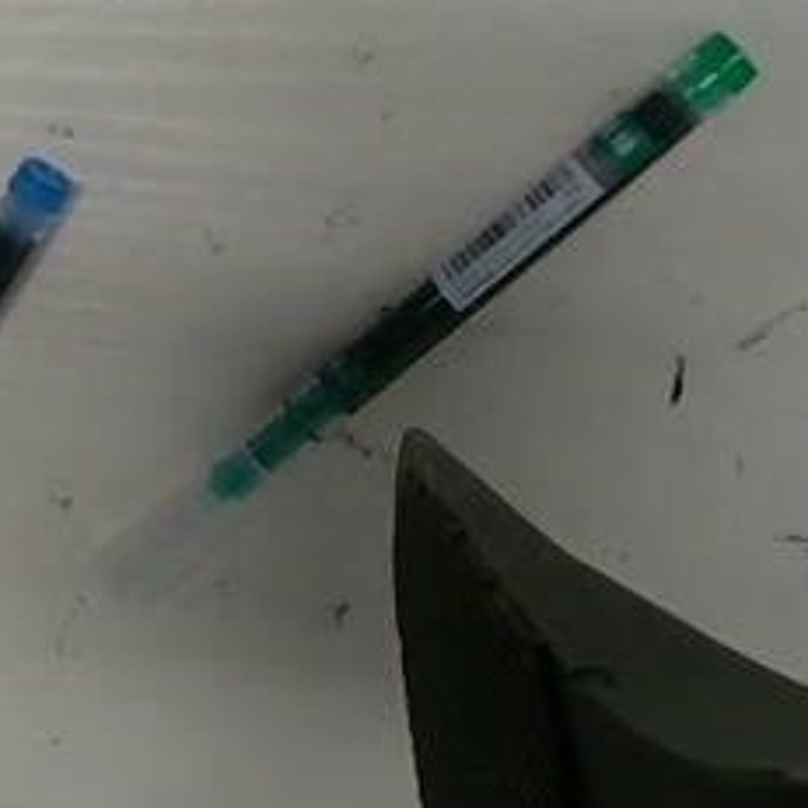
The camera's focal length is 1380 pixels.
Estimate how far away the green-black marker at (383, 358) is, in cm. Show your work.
True size ≈ 14.2 cm
Edges: (121, 583), (741, 54)
Size in pixels = √((741 − 121)² + (583 − 54)²) = 815 px
Depth = focal length × true size ÷ size in pixels = 1380 × 14.2 ÷ 815 = 24.0 cm
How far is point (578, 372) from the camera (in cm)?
23.4
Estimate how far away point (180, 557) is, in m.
0.255
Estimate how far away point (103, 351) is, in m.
0.242
